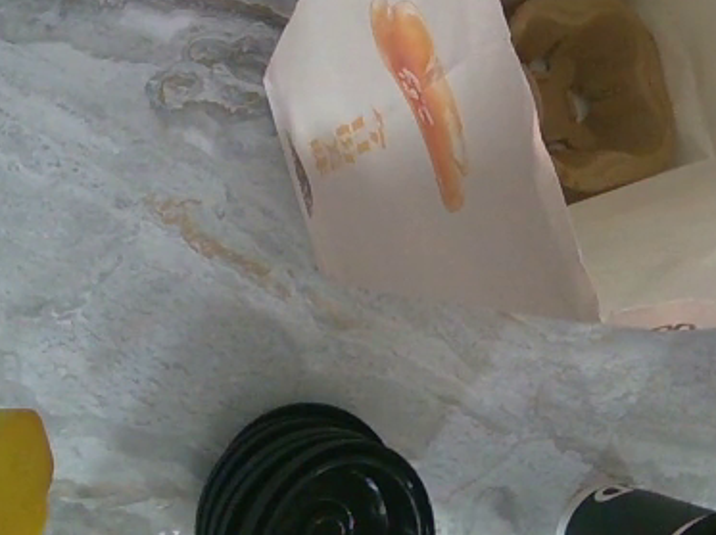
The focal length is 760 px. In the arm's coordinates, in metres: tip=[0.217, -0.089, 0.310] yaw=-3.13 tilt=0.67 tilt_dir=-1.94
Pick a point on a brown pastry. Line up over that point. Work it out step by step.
Brown pastry: pixel (588, 87)
Where the gripper would land: (224, 333)
Offset right in the image ≈ 0.189 m
Offset up in the image ≈ 0.129 m
Image right, in the arm's axes = (cos(yaw), sin(yaw)) = (cos(-3.13), sin(-3.13)) = (-1.000, -0.012)
Image up, in the arm's axes = (-sin(yaw), cos(yaw)) = (0.012, -1.000)
Move = offset right × image right + offset up × image up = 0.189 × (-1.000, -0.012) + 0.129 × (0.012, -1.000) = (-0.187, -0.131) m
New position = tip + move = (0.217, -0.089) + (-0.187, -0.131) = (0.030, -0.220) m
Distance to move = √((-0.187)² + (-0.131)²) = 0.228 m
Lined up already (within 0.02 m)? 0.228 ≥ 0.02, so no
